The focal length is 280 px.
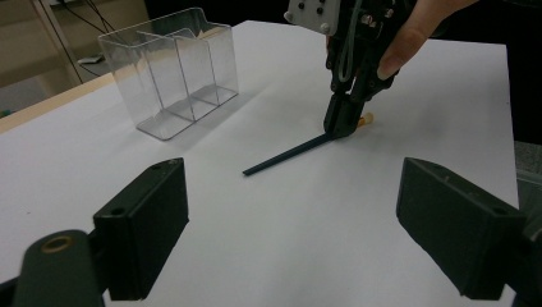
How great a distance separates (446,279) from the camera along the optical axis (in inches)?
6.73

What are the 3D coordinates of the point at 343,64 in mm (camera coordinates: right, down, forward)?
(64, -79, 248)

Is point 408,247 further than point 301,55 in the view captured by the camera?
No

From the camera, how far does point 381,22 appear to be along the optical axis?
8.23 inches

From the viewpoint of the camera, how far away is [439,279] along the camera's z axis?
17.1cm

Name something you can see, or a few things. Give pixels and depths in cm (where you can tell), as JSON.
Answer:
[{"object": "clear divided box", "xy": [169, 77]}, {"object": "pencil", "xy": [288, 154], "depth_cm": 26.6}]

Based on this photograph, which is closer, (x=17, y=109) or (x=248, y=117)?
(x=248, y=117)

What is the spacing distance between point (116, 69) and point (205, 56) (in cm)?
8.7

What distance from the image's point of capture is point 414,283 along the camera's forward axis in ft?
0.559

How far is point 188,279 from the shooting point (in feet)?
0.585

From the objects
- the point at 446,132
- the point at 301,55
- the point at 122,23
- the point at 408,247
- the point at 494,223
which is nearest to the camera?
the point at 494,223

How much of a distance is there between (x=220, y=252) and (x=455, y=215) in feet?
0.509

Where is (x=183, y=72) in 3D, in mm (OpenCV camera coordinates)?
(-89, -82, 280)

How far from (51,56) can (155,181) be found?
5.683ft

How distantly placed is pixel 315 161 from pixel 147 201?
20.4 centimetres

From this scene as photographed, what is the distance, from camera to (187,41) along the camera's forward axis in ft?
0.887

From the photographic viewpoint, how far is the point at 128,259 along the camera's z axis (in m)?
0.065

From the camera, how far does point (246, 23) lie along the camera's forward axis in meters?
0.641
